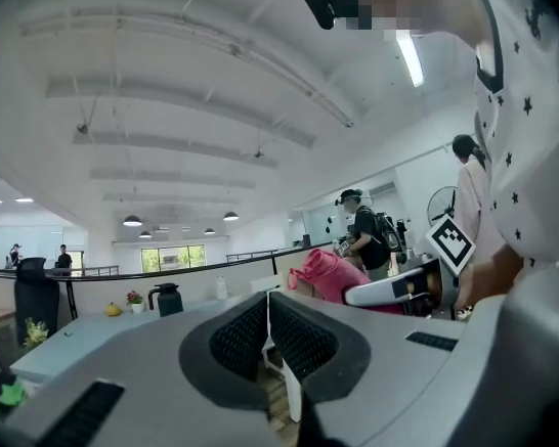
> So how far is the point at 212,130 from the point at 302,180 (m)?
2.754 m.
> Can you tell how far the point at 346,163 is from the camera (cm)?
339.9 cm.
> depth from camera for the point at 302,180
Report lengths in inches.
174.4 in.
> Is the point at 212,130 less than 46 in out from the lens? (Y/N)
N.
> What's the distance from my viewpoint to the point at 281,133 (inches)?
123.6 in.
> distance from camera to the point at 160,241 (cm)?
532.6 cm.
